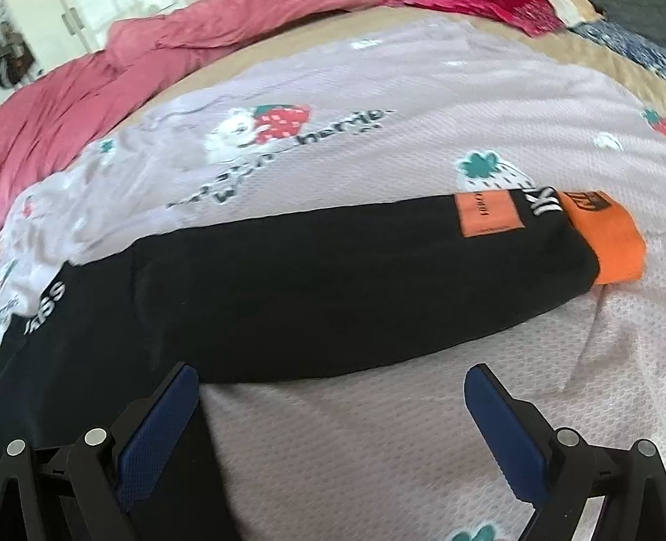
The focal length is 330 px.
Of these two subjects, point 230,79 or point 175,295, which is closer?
point 175,295

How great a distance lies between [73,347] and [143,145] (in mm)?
379

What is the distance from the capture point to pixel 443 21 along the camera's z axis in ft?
1.767

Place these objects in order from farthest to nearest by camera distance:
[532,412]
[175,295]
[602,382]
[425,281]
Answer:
[175,295]
[425,281]
[602,382]
[532,412]

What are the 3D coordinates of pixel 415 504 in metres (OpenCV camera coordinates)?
(0.036, 0.101, 0.113)

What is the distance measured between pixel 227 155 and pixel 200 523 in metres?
0.355

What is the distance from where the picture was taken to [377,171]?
26.0 cm

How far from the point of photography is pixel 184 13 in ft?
2.414

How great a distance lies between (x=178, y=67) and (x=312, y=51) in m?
0.517

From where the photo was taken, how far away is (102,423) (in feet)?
0.575

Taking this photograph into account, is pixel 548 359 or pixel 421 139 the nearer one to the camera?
pixel 548 359

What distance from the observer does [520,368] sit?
0.146 metres

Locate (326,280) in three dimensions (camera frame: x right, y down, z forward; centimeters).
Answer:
(-0.4, 0.6, 20.9)

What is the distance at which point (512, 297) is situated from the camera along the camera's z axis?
0.530ft

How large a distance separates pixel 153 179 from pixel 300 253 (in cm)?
28.7

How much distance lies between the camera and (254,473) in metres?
0.145

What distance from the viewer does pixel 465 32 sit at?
45.5 cm
